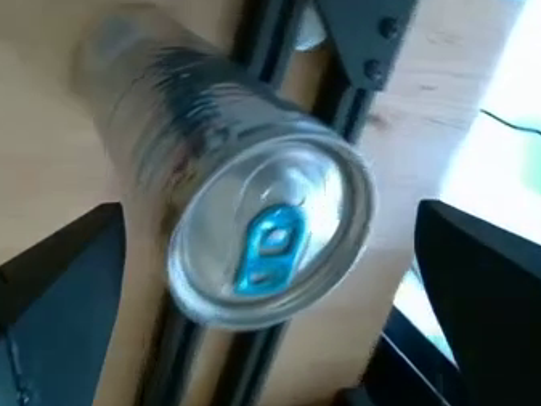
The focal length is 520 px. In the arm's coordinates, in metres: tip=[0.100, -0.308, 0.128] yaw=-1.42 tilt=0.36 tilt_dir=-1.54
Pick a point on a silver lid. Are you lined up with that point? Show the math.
Silver lid: at (270, 235)
Where the gripper would land: (259, 222)
Offset right in the image ≈ 0.004 m
Offset up in the image ≈ -0.004 m
Image right, in the arm's axes = (cos(yaw), sin(yaw)) = (cos(-1.42), sin(-1.42)) = (0.150, -0.989)
Image up, in the arm's axes = (-sin(yaw), cos(yaw)) = (0.989, 0.150)
Move = offset right · image right + offset up · image up = 0.004 · (0.150, -0.989) + (-0.004) · (0.989, 0.150) = (-0.003, -0.005) m
Goal = tip + move = (0.100, -0.308) + (-0.003, -0.005) = (0.097, -0.313) m
Length of the move = √((-0.003)² + (-0.005)²) = 0.006 m
Lined up (within 0.02 m)? 0.006 < 0.02, so yes
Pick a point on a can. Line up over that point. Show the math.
Can: at (248, 182)
Where the gripper would land: (259, 222)
Offset right in the image ≈ -0.002 m
Offset up in the image ≈ 0.008 m
Image right, in the arm's axes = (cos(yaw), sin(yaw)) = (cos(-1.42), sin(-1.42)) = (0.150, -0.989)
Image up, in the arm's axes = (-sin(yaw), cos(yaw)) = (0.989, 0.150)
Move = offset right · image right + offset up · image up = -0.002 · (0.150, -0.989) + 0.008 · (0.989, 0.150) = (0.008, 0.003) m
Goal = tip + move = (0.100, -0.308) + (0.008, 0.003) = (0.108, -0.305) m
Length of the move = √(0.008² + 0.003²) = 0.009 m
Lined up before moving (within 0.02 m)? 0.009 < 0.02, so yes
